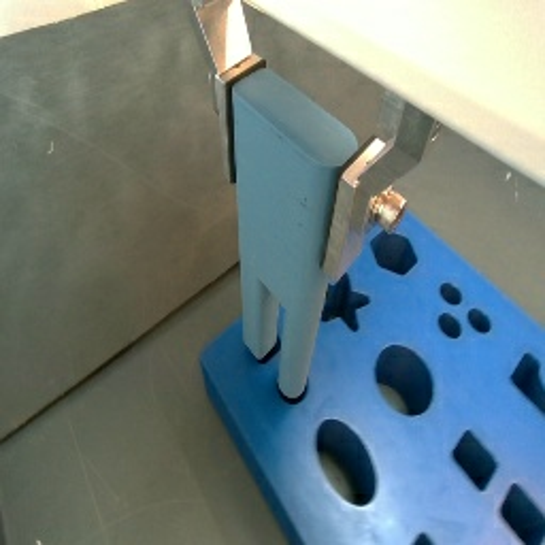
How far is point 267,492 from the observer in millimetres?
225

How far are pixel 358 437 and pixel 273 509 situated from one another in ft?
0.230

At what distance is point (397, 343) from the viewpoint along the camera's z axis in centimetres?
25.7

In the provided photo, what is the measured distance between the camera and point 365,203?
0.368ft

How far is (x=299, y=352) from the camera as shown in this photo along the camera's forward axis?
19.0cm

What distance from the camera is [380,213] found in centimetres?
11.8

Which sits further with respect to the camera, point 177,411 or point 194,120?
point 194,120

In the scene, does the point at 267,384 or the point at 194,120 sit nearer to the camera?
the point at 267,384

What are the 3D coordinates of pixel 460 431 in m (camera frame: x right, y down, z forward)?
(0.132, 0.080, 0.224)

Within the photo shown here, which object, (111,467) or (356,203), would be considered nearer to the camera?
(356,203)

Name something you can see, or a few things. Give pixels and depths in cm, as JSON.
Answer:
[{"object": "slab", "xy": [437, 437], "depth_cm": 22.2}]

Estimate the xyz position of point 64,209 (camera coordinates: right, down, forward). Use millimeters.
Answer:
(-163, -40, 268)

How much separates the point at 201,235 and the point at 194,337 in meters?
0.076

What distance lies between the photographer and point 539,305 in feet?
1.134

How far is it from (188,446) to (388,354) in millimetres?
168

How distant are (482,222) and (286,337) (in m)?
0.342

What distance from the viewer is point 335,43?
83 millimetres

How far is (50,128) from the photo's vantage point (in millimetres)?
259
